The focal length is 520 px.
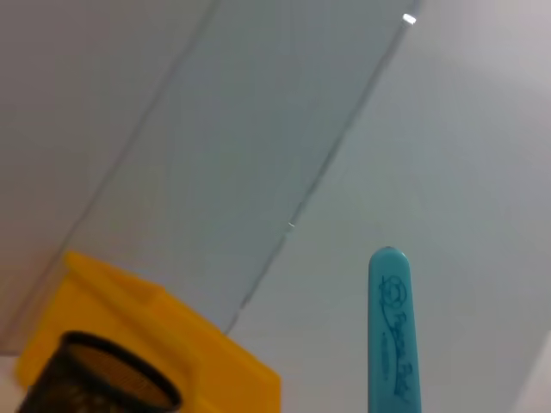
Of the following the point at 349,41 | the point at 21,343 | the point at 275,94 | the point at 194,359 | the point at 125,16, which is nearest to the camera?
the point at 194,359

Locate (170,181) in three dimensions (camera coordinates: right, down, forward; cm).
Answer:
(-11.0, -3.0, 58.6)

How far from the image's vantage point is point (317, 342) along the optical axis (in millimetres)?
807

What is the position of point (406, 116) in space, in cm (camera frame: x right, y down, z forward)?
(22.6, -15.2, 86.6)

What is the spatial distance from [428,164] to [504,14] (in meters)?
0.286

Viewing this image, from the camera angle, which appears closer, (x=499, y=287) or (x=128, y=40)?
(x=128, y=40)

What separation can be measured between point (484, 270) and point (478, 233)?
2.19 inches

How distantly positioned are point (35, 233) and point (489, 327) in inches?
23.51

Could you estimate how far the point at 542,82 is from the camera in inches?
32.09

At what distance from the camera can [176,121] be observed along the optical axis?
55.2cm

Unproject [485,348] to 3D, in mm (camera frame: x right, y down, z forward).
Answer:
(299, 193, 732)

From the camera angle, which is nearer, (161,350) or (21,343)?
(161,350)

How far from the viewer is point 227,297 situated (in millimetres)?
807

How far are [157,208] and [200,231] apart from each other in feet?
0.320

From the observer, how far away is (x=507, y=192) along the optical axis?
78.4 cm

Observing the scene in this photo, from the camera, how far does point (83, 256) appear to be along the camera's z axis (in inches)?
19.35

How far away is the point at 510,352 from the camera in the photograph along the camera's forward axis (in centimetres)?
72.1

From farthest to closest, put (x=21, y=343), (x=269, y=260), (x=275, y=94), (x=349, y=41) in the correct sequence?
1. (x=269, y=260)
2. (x=349, y=41)
3. (x=275, y=94)
4. (x=21, y=343)

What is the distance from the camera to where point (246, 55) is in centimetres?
59.8

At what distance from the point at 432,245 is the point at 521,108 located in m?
0.252

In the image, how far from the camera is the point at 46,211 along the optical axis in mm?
472

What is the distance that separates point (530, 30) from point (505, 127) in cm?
17.3

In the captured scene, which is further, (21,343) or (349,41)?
(349,41)
